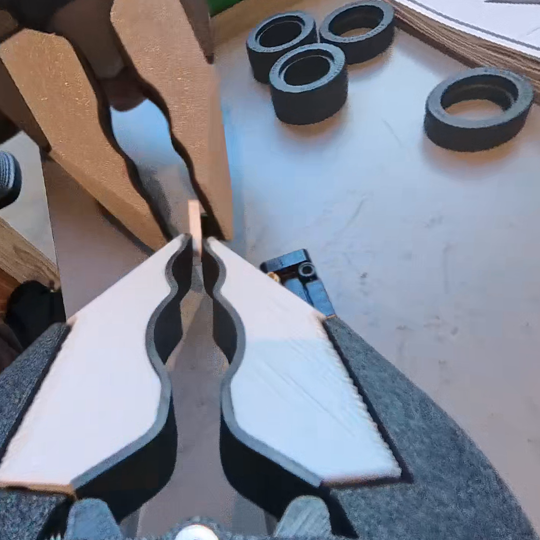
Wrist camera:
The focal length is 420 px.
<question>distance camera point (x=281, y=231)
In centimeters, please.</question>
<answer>21.6 cm.</answer>
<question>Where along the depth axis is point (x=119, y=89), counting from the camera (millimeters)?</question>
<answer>191 mm.</answer>
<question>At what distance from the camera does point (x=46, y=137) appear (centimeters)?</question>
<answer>14.4 cm.</answer>
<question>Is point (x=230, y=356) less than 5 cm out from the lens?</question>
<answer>No.</answer>
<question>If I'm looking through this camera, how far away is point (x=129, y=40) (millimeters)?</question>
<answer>145 mm.</answer>
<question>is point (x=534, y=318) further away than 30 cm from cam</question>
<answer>No.</answer>
